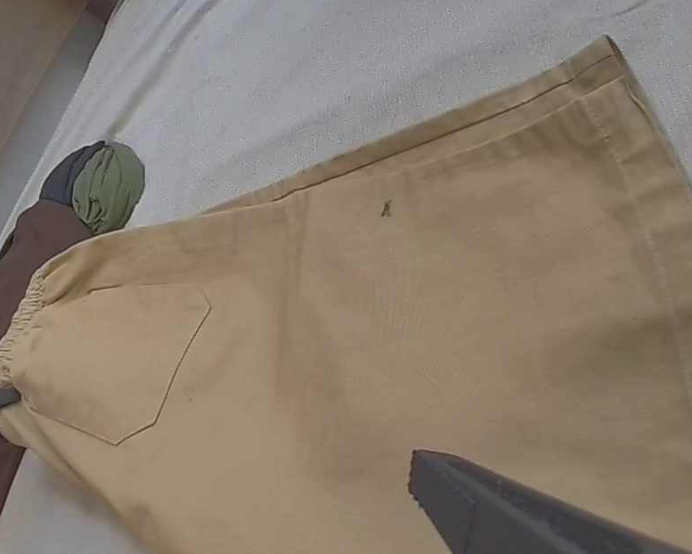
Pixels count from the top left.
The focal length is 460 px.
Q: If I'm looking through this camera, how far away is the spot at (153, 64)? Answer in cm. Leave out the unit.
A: 61.1
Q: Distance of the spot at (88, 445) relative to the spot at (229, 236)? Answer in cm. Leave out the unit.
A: 17.3
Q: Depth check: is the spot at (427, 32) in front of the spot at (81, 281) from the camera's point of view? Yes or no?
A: Yes
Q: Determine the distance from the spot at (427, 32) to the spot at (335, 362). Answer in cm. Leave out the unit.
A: 22.2
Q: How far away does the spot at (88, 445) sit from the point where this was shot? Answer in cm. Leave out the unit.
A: 26.5
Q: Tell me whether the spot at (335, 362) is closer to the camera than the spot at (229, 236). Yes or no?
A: Yes
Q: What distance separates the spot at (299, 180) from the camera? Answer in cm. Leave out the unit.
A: 31.1
